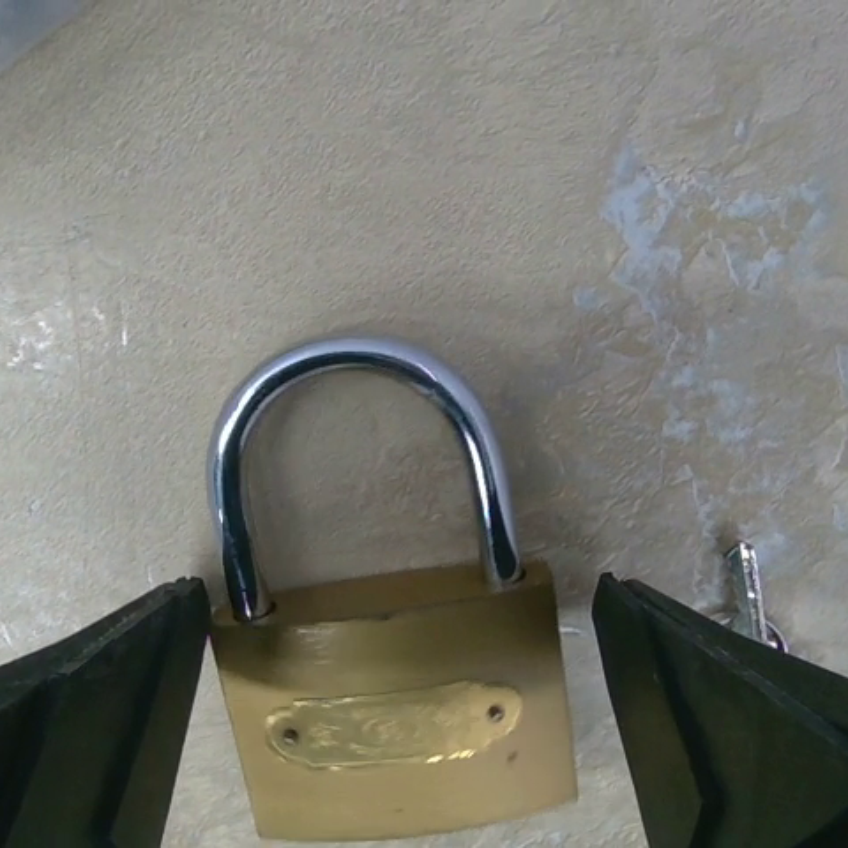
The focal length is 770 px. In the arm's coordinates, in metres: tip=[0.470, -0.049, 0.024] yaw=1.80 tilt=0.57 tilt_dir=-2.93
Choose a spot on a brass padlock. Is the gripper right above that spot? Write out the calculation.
Brass padlock: at (391, 672)
Going straight down, the gripper lands at: (400, 621)
Error right in the picture ≈ -0.002 m
Error up in the picture ≈ -0.009 m
Picture right, in the arm's axes = (cos(yaw), sin(yaw)) = (cos(1.80), sin(1.80)) = (-0.227, 0.974)
Picture up, in the arm's axes = (-sin(yaw), cos(yaw)) = (-0.974, -0.227)
Move = error right · picture right + error up · picture up = -0.002 · (-0.227, 0.974) + (-0.009) · (-0.974, -0.227) = (0.009, 0.000) m
New position = tip + move = (0.470, -0.049) + (0.009, 0.000) = (0.479, -0.049) m
Distance to move = √(0.009² + 0.000²) = 0.009 m
Lined up (within 0.02 m)? 0.009 < 0.02, so yes
